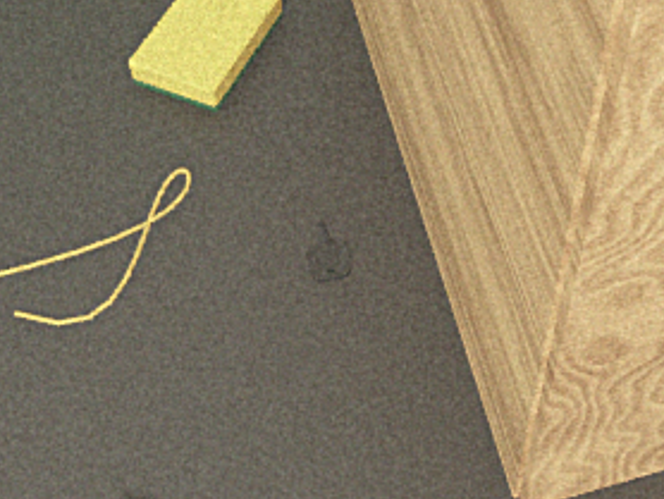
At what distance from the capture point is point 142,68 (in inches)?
34.61

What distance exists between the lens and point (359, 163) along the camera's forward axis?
0.854 meters

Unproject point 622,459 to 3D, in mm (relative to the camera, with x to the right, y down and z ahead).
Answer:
(169, 122, 684)

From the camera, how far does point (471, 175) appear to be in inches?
24.66

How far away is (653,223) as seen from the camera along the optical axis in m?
0.457

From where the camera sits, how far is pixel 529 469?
0.669 m

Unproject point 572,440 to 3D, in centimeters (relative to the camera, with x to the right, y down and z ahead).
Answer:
(12.9, 10.3, 63.7)

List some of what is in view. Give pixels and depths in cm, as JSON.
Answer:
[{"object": "key", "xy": [328, 259], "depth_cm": 80.9}, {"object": "sponge", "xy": [206, 39], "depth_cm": 88.9}]

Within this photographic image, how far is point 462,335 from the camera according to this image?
77.1cm

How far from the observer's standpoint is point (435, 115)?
0.690 metres

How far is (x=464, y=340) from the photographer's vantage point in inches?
30.17
